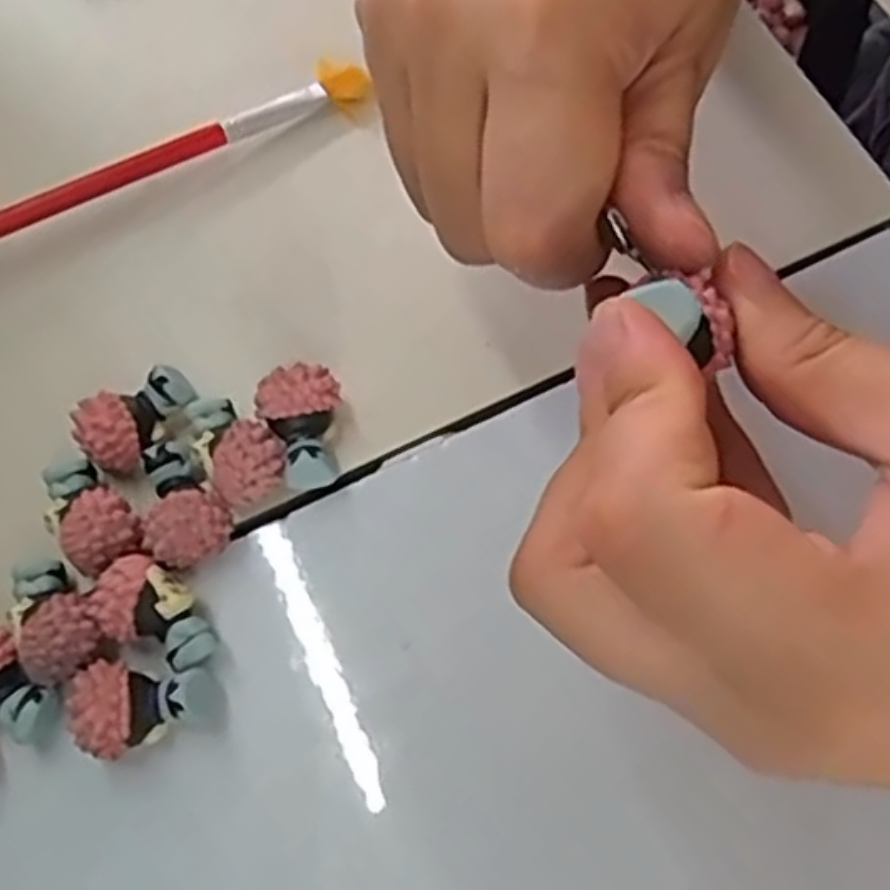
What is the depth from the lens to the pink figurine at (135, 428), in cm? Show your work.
Edges: (170, 366), (91, 463)
Real span parallel to the image plane: about 3.0 cm
Span in the image = sqrt((170 - 91)^2 + (463 - 366)^2) = 125 px
Focal length: about 990 px
Distance from the camera = focal length * real span / span in the image = 990 * 3.0 / 125 = 23.8 cm
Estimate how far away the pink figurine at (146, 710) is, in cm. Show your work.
Edges: (66, 726), (213, 673)
Real span parallel to the image plane: about 3.4 cm
Span in the image = sqrt((213 - 66)^2 + (726 - 673)^2) = 156 px
Distance from the camera = focal length * real span / span in the image = 990 * 3.4 / 156 = 21.6 cm
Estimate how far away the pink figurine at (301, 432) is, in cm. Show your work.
Edges: (297, 362), (297, 493)
Real span parallel to the image plane: about 3.1 cm
Span in the image = 493 - 362 = 131 px
Distance from the camera = focal length * real span / span in the image = 990 * 3.1 / 131 = 23.4 cm
